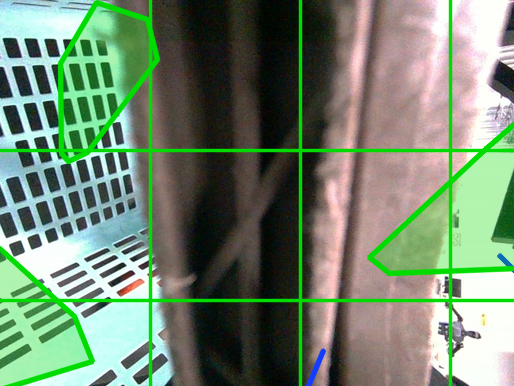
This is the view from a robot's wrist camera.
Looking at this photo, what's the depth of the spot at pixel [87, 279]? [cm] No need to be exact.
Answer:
The spot at pixel [87, 279] appears at a camera distance of 27 centimeters.
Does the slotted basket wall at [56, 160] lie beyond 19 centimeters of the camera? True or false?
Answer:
true
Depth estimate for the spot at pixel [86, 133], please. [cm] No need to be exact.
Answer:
In camera coordinates, the spot at pixel [86, 133] has a depth of 28 centimeters.
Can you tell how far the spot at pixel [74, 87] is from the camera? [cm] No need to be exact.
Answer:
The image puts the spot at pixel [74, 87] at a depth of 26 centimeters.
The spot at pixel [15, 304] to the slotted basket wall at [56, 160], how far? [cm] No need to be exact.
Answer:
Measured in 3D, the distance from the spot at pixel [15, 304] to the slotted basket wall at [56, 160] is 11 centimeters.
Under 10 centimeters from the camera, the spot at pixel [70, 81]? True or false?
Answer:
false
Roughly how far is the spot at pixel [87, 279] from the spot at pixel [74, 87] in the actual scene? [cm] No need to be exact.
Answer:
A string stretched from the spot at pixel [87, 279] to the spot at pixel [74, 87] would measure 16 centimeters.
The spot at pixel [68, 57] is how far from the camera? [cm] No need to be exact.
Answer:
The image puts the spot at pixel [68, 57] at a depth of 25 centimeters.
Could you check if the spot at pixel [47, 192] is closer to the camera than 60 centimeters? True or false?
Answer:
true
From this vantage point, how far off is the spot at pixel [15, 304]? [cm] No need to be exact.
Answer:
The z-distance from the camera to the spot at pixel [15, 304] is 24 centimeters.
